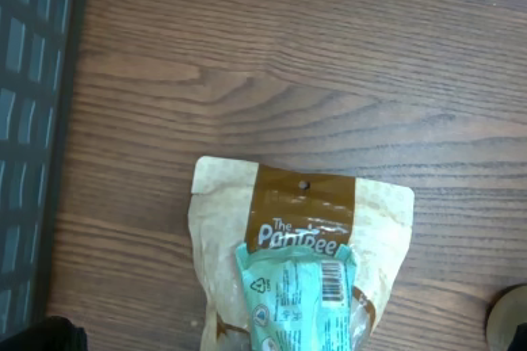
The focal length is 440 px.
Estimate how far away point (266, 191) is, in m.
0.296
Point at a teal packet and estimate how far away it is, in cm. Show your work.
Position in the image: (297, 281)
Edges: (251, 339), (350, 335)
Size in pixels = √((350 − 251)² + (339 − 335)²) = 99 px
Real size ≈ 6.0 cm
Depth = focal length × real size / size in pixels = 440 × 6.0 / 99 = 26.7 cm
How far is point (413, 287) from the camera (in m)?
0.313
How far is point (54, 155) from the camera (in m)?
0.289
